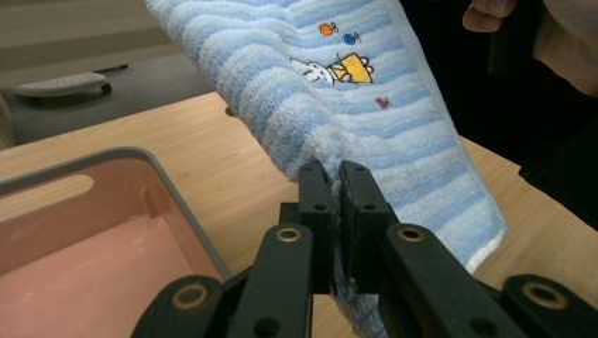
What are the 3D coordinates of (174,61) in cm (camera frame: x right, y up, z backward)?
(-83.7, 72.6, -205.8)

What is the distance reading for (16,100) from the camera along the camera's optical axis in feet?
5.23

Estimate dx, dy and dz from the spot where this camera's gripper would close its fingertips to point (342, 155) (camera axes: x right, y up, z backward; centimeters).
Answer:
(0.7, 1.2, -0.8)

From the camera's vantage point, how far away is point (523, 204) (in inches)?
14.76

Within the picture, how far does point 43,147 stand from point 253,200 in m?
0.32

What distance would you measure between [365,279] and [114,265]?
0.950 feet

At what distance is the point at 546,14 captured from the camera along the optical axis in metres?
0.18

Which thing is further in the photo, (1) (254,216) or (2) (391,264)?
(1) (254,216)

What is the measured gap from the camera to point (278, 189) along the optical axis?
378mm

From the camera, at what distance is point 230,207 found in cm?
35.2

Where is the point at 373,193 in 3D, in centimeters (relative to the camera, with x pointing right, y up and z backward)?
(2.1, -0.7, -8.6)

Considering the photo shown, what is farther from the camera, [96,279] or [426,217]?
[96,279]

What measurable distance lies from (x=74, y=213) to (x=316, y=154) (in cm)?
28.7

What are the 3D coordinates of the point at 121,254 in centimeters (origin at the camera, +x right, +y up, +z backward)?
(-17.3, -8.5, -29.8)

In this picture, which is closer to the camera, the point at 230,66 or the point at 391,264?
the point at 391,264

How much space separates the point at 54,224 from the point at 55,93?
5.481 ft

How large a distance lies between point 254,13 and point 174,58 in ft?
7.16

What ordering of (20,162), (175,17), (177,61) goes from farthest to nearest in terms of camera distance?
(177,61) > (20,162) > (175,17)

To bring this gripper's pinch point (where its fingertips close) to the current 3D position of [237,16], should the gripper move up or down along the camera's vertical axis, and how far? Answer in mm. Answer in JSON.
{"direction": "up", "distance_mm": 91}

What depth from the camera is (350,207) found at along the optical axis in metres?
0.09

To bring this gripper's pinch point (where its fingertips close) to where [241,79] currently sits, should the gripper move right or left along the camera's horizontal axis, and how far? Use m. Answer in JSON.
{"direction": "left", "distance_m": 0.035}

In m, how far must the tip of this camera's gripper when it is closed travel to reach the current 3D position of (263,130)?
0.04

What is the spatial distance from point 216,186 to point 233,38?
0.842ft

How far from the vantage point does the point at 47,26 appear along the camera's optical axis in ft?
3.48

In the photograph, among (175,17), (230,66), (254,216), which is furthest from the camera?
(254,216)

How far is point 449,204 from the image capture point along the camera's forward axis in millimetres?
164

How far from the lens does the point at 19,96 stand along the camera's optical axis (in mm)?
1628
